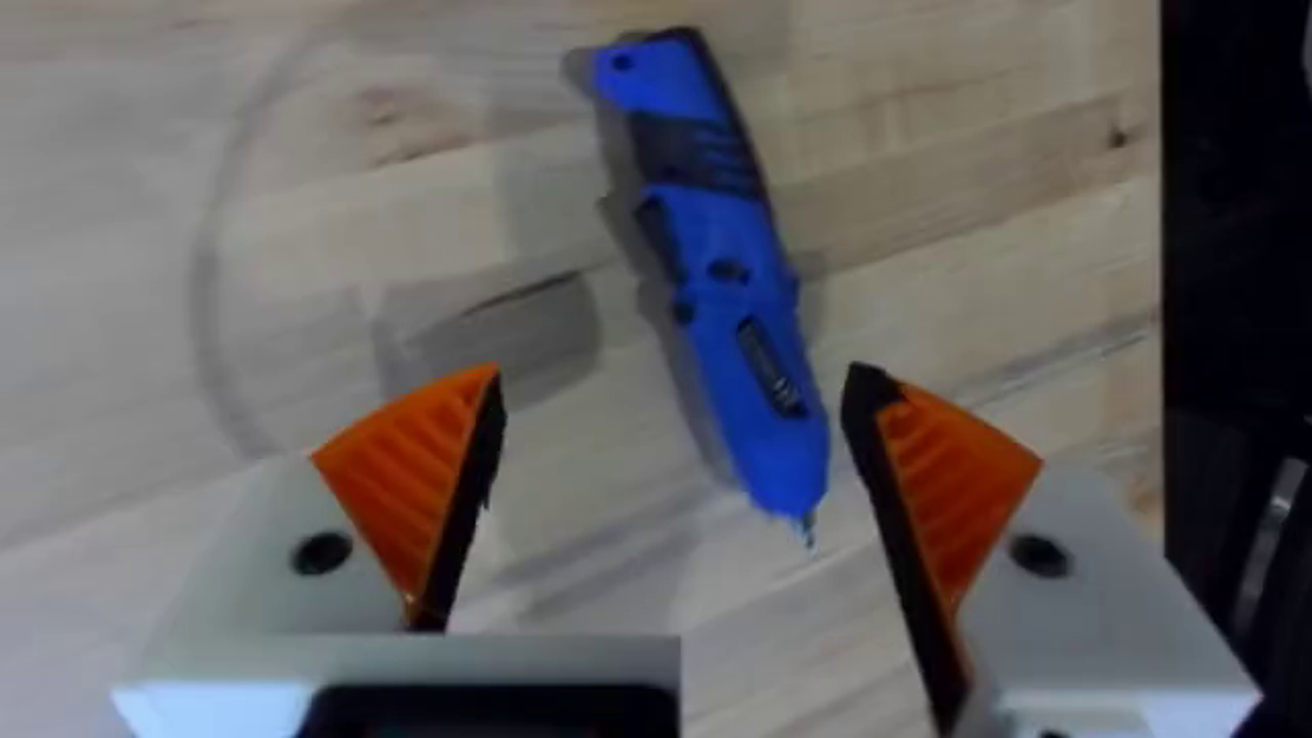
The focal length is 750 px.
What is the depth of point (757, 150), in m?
0.320
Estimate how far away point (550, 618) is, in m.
0.334
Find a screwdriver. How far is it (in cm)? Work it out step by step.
Location: (714, 380)
Endpoints: (672, 308), (789, 269)
Size in the image = sqrt((789 - 672)**2 + (308 - 269)**2) = 123 px
Real size ~ 4.9 cm
Distance = focal length * real size / size in the image = 750 * 4.9 / 123 = 29.9 cm
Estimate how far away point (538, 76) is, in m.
0.284
